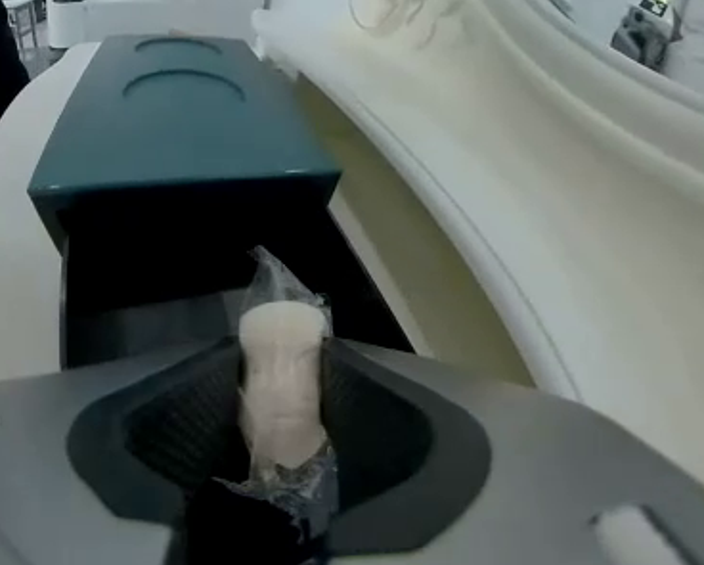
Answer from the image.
farther from lens, point (308, 29) or point (498, 353) - Point (308, 29)
point (312, 361) distance from lens - 109 millimetres
camera-to-point (303, 403) distance - 107 millimetres
depth at point (224, 10) - 631 millimetres
camera-to-point (228, 83) distance - 178 millimetres
